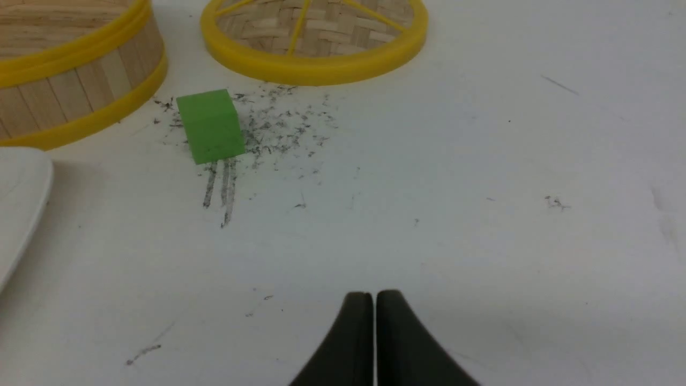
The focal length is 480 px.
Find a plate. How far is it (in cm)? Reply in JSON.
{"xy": [24, 161], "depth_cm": 30.6}
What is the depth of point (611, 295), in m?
0.253
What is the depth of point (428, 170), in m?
0.329
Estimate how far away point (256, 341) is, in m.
0.235
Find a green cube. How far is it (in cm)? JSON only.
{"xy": [208, 113], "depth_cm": 32.1}
